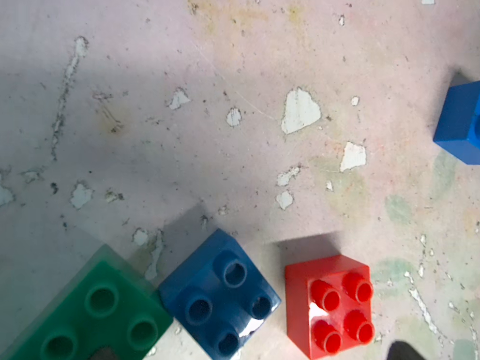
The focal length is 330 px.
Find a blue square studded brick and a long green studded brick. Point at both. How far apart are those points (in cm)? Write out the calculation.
Blue square studded brick: pixel (218, 296), depth ≈ 11.4 cm
Long green studded brick: pixel (102, 312), depth ≈ 9.5 cm
Difference across the image ≈ 3.2 cm
Depth difference = 11.4 - 9.5 = 1.9 cm
Distance = sqrt(difference across the image^2 + depth difference^2) = sqrt(3.2^2 + 1.9^2) = 3.7 cm
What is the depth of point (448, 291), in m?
0.18
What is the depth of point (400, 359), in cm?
8.4
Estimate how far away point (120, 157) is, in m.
0.12
